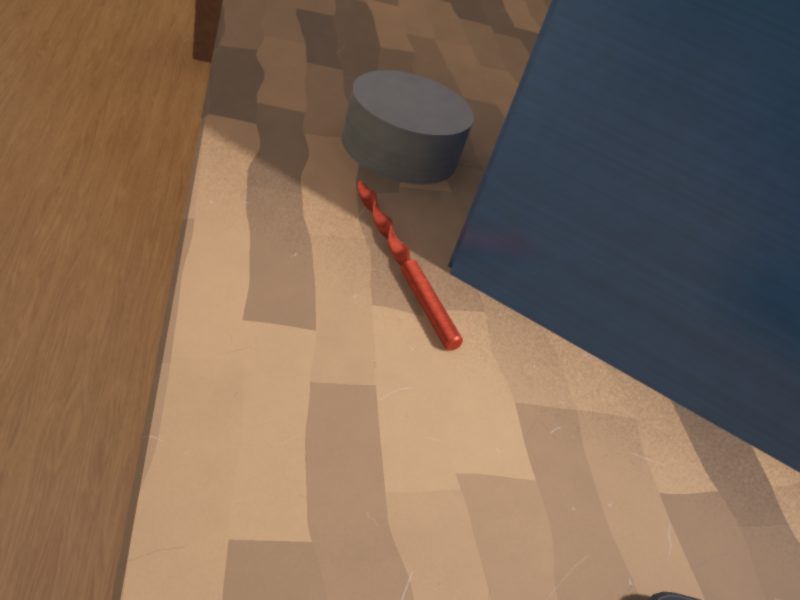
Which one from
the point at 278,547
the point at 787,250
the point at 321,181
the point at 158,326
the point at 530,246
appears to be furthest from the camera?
the point at 158,326

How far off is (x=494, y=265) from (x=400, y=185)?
0.07 m

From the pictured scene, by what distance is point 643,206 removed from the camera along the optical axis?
0.21 m

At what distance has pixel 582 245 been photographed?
0.743 feet

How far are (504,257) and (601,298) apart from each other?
0.118 ft

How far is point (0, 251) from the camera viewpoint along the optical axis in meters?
1.03

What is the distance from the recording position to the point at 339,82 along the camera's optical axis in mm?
351

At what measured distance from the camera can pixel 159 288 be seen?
1.05 m

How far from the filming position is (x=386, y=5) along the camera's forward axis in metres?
0.45

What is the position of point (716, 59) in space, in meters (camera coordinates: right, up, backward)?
(0.083, 0.063, -0.180)

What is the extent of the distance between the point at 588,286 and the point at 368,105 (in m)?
0.12

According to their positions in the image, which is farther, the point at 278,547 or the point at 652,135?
the point at 652,135

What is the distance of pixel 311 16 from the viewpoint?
0.40m

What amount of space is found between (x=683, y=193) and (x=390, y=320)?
99mm

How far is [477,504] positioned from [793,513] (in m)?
0.11

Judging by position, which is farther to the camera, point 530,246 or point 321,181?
point 321,181

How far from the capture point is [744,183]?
0.19 metres

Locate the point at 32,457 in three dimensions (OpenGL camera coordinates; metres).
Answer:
(-0.432, -0.185, -0.808)

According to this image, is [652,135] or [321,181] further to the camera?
[321,181]

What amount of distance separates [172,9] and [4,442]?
132.5 centimetres

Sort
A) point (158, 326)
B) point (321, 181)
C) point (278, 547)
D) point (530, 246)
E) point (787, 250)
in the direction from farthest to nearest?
1. point (158, 326)
2. point (321, 181)
3. point (530, 246)
4. point (787, 250)
5. point (278, 547)

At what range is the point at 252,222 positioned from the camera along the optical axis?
0.25 meters

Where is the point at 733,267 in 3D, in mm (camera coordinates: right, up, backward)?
(100, 10, -206)
